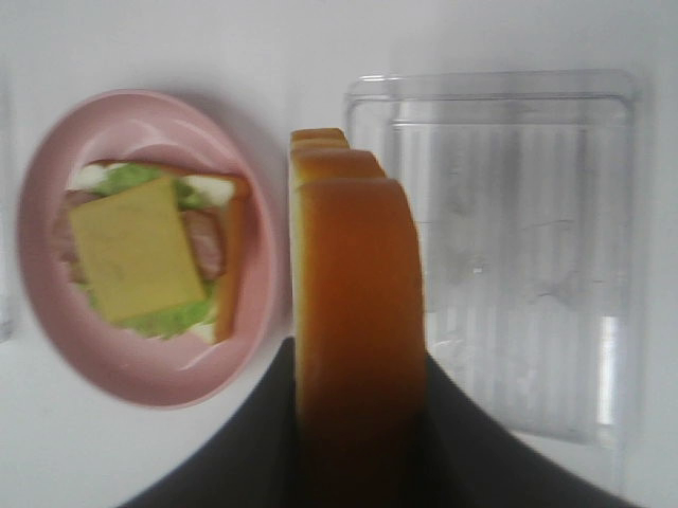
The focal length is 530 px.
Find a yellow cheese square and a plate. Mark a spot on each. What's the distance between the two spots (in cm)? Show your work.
Yellow cheese square: at (130, 235), depth ≈ 34.1 cm
Plate: at (123, 124), depth ≈ 36.4 cm
Gap across the image ≈ 7.7 cm
Depth gap = 36.4 − 34.1 = 2.3 cm
Straight-line distance = √(gap across the image² + depth gap²) = √(7.7² + 2.3²) = 8.0 cm
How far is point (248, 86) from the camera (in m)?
0.34
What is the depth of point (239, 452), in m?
0.07
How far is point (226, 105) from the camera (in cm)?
35.0
